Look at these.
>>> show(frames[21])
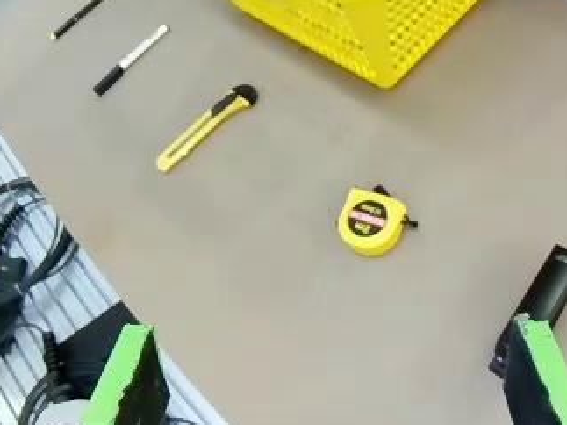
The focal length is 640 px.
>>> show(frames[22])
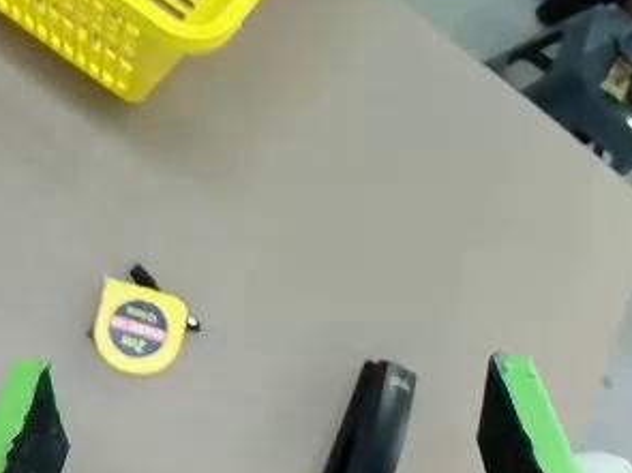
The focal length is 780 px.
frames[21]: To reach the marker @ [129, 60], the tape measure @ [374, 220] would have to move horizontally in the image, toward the left.
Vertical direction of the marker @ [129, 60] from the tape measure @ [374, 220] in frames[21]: up
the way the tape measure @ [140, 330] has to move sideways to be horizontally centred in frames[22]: right.
